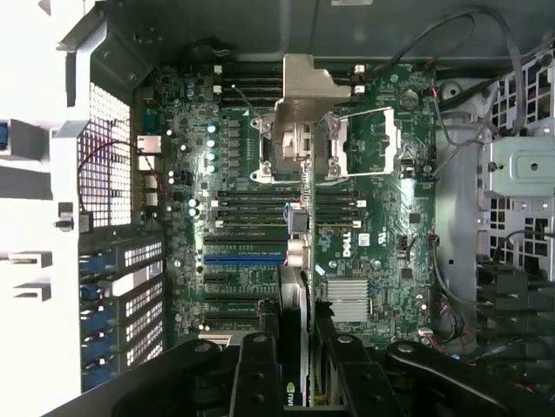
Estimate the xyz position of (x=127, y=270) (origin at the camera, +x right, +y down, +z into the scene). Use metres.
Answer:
(-0.121, 0.050, 0.275)

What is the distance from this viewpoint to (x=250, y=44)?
0.332 meters

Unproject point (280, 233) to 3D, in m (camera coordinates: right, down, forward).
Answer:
(0.003, 0.026, 0.360)

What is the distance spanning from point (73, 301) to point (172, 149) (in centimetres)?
19.1

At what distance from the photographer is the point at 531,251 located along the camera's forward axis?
302mm

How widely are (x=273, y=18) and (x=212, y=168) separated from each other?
0.495 feet

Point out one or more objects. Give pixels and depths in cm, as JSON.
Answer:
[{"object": "gpu", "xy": [294, 331], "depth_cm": 13.4}]

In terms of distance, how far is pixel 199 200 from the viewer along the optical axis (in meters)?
0.363

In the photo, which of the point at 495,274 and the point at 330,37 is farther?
the point at 330,37

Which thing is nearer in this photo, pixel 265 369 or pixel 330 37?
pixel 265 369

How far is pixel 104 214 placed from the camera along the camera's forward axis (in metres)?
0.274

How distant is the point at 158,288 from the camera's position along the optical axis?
34.2 cm

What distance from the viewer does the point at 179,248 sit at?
36.5 cm

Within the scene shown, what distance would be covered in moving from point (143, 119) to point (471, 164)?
0.352 m

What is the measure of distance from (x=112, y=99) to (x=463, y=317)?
402mm

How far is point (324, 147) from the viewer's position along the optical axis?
0.357 m

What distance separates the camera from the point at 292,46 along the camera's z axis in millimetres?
332

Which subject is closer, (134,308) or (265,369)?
(265,369)
